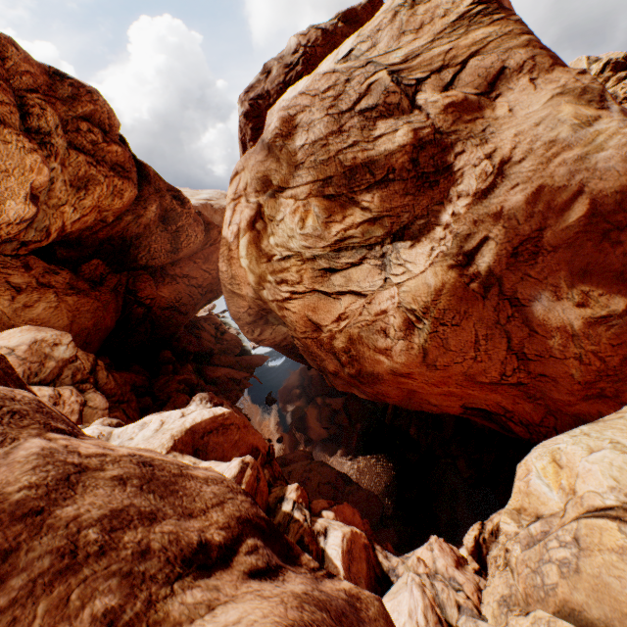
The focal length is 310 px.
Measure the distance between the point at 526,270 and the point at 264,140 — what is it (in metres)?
16.9

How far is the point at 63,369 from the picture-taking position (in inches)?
794

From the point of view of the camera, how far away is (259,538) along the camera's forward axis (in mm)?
4781

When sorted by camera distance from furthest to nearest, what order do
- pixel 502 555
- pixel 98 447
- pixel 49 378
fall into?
pixel 49 378 > pixel 502 555 > pixel 98 447

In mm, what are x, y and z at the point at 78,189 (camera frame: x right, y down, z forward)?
(-17612, -9302, 23531)

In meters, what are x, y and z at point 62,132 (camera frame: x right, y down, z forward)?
(-17.62, -12.68, 21.98)

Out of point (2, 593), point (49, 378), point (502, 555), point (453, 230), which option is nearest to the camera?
point (2, 593)

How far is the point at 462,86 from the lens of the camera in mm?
16469

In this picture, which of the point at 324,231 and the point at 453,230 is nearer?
the point at 453,230

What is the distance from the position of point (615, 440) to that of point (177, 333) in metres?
40.4

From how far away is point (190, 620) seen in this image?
9.34 ft

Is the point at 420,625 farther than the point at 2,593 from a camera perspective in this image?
Yes

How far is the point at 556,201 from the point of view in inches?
497

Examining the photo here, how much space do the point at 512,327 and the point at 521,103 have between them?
35.8ft

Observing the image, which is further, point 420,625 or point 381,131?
point 381,131

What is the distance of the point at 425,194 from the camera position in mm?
15625

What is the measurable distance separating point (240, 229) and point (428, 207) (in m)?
11.7

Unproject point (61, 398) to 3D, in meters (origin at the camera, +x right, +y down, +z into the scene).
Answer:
(-14.20, 4.77, 17.64)

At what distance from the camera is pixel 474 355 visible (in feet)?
46.2

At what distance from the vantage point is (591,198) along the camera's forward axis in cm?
1210

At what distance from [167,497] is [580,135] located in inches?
717

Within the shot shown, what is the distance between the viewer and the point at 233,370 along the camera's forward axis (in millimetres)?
46594

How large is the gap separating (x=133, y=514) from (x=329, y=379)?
18813mm
